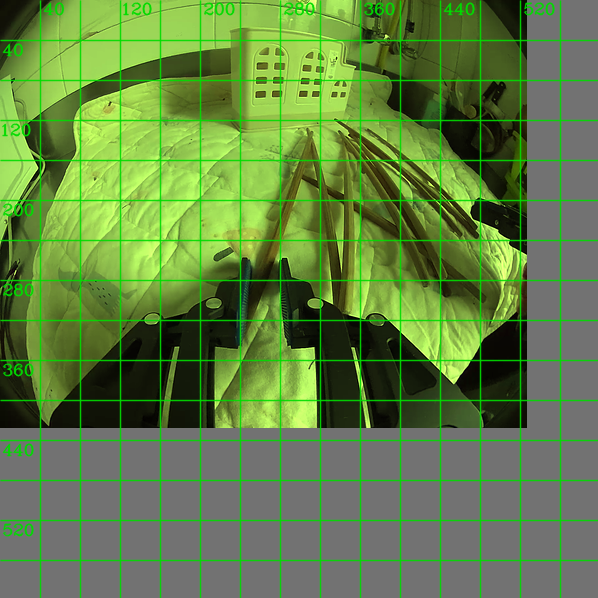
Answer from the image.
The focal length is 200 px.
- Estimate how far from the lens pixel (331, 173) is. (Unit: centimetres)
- 20.2 centimetres.
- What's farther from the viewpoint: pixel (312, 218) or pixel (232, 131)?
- Pixel (232, 131).
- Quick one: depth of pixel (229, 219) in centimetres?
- 15.3 centimetres.
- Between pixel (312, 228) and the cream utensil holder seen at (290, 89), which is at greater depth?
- The cream utensil holder seen at (290, 89).
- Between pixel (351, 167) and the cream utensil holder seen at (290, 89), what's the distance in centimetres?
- 13.0 centimetres.
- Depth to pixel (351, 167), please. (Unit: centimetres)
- 21.2 centimetres.
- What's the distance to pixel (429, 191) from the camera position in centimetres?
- 19.4 centimetres.
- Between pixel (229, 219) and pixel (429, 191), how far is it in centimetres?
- 23.9 centimetres.
